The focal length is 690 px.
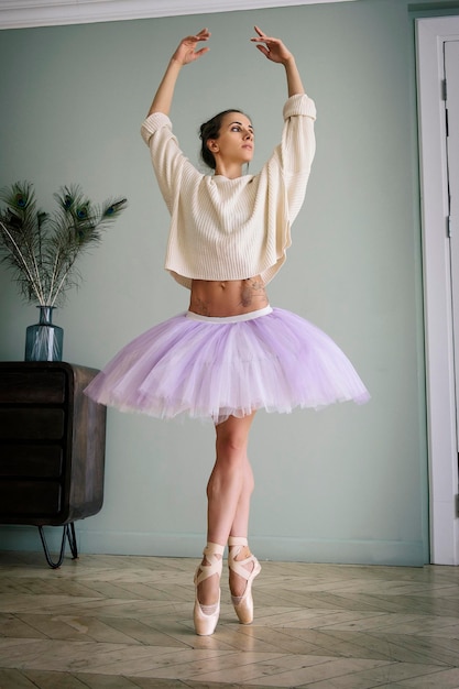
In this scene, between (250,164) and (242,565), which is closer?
(242,565)

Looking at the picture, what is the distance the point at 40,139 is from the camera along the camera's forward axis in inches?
140

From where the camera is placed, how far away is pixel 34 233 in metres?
3.40

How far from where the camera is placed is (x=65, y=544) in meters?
3.17

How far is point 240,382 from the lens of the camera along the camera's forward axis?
171cm

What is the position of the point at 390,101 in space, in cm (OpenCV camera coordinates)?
(77, -116, 329)

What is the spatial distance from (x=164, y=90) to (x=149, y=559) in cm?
200

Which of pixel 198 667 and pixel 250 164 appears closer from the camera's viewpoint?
pixel 198 667

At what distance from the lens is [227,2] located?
137 inches

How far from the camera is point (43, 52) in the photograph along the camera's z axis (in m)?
3.62

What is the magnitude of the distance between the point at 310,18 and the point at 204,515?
2.48 meters

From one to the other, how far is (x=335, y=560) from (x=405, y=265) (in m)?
1.38

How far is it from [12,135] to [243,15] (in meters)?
1.34

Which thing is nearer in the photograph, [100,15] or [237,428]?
[237,428]

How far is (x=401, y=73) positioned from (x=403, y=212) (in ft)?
2.26

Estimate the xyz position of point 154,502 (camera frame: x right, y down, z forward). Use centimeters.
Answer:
(-35, 74, 322)

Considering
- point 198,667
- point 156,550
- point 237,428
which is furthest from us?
point 156,550

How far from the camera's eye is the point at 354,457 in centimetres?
312

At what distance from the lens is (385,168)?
3248 millimetres

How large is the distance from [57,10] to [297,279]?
6.34 ft

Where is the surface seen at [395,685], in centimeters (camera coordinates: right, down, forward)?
(33, 67, 136)

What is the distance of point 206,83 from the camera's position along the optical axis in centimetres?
345

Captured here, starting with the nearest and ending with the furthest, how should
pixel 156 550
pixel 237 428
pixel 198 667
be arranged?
pixel 198 667 → pixel 237 428 → pixel 156 550
